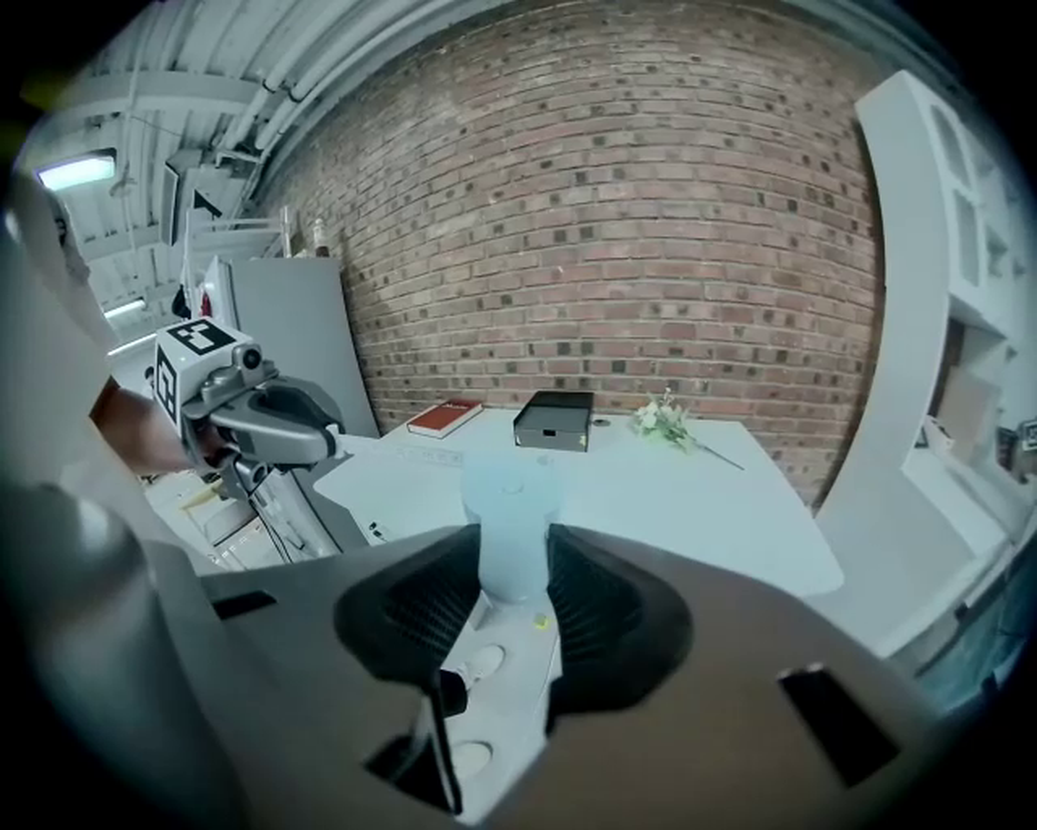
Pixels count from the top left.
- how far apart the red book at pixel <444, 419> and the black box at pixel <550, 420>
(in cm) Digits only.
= 38.3
